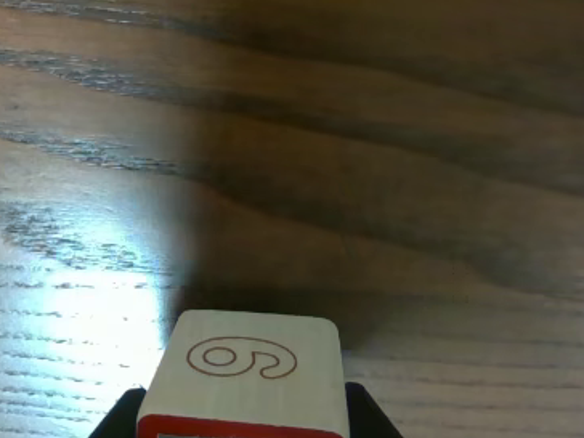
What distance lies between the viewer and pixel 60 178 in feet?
0.30

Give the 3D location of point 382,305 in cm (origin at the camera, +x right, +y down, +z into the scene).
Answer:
(1.8, 1.7, 10.6)

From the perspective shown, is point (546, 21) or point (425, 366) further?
point (425, 366)

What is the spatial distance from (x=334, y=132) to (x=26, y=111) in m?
0.06

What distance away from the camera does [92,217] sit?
96mm

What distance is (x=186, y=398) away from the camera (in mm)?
73

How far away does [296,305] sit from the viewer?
10.5 centimetres

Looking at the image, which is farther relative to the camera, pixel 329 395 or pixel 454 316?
pixel 454 316

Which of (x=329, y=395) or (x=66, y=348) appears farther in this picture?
(x=66, y=348)

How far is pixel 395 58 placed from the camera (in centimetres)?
9.1

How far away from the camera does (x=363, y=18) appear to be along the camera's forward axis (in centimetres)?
8.9

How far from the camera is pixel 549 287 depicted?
0.11 metres

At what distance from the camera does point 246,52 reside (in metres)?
0.09

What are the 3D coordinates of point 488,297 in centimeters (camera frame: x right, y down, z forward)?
(3.8, 1.6, 10.7)

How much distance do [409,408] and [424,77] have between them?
0.226 ft

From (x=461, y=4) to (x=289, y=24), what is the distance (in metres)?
0.03

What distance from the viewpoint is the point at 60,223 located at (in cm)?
9.6

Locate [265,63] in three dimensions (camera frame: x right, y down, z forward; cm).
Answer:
(-0.5, -2.6, 9.0)

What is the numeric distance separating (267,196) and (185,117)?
0.068ft

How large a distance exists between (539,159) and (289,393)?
2.43 inches
